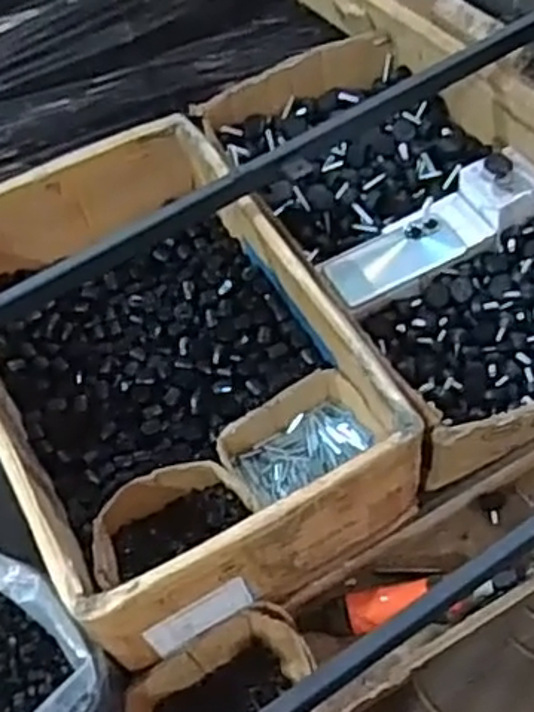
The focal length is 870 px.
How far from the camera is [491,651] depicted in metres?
1.473

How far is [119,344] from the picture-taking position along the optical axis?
106.8 centimetres

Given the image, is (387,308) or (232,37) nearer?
(387,308)

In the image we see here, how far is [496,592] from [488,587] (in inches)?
0.50

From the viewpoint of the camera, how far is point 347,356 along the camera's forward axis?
871mm

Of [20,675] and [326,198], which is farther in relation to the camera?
[326,198]

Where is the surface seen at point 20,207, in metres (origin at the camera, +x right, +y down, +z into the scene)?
(-0.286, -0.173, 1.044)

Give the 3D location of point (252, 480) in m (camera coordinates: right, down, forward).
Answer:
(-0.015, 0.131, 0.913)

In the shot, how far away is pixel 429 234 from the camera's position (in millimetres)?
1038

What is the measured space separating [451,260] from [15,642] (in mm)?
621

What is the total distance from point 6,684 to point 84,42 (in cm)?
124.8

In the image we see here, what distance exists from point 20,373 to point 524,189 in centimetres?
62.2

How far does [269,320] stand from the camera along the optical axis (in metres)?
1.006

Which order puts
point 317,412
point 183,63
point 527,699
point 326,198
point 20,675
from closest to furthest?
1. point 20,675
2. point 317,412
3. point 326,198
4. point 527,699
5. point 183,63

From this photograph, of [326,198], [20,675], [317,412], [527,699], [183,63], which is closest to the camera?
[20,675]

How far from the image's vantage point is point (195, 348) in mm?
1020

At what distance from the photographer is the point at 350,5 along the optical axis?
120.0cm

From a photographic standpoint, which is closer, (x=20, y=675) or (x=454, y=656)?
(x=20, y=675)

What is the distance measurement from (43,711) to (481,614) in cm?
43.2

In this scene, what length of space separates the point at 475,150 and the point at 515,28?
0.488 ft

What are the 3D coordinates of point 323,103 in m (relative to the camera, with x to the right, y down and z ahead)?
(0.076, -0.335, 1.161)

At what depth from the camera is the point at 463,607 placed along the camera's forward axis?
872 millimetres

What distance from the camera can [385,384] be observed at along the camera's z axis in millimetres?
800
